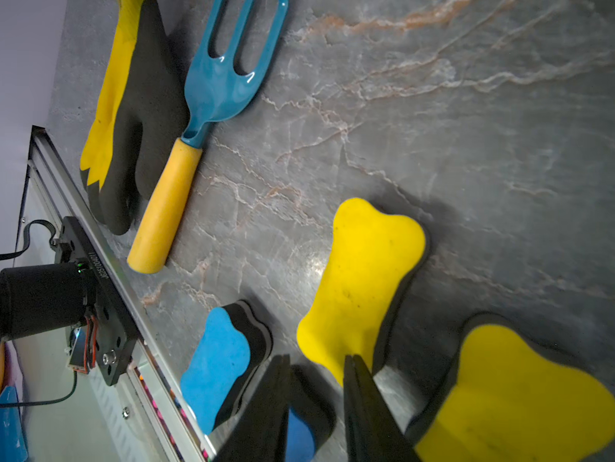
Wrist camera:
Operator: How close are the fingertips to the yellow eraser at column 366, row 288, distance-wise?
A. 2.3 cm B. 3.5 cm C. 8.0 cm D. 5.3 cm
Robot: B. 3.5 cm
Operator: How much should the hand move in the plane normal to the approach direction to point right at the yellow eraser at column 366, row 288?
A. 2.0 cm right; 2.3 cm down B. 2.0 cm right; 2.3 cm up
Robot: B. 2.0 cm right; 2.3 cm up
